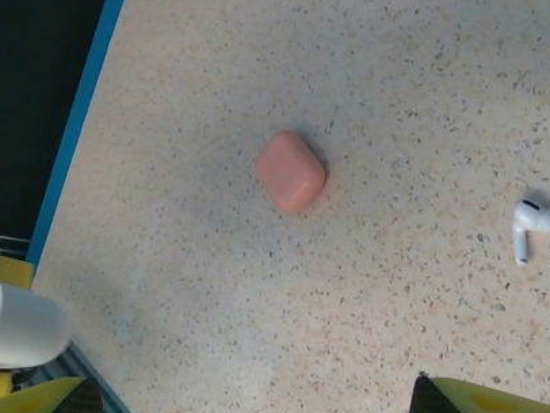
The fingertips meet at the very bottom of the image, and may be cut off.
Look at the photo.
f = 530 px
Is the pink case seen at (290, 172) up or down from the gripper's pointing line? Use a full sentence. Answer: For pointing at the pink case seen at (290, 172), the required vertical shift in the gripper's frame is down.
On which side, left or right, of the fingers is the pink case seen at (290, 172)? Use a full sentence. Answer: Horizontally, the pink case seen at (290, 172) is offset from the gripper to the right.
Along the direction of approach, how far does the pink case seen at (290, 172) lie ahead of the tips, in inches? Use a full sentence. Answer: To be level with the pink case seen at (290, 172), the gripper must still advance 10.9 inches.
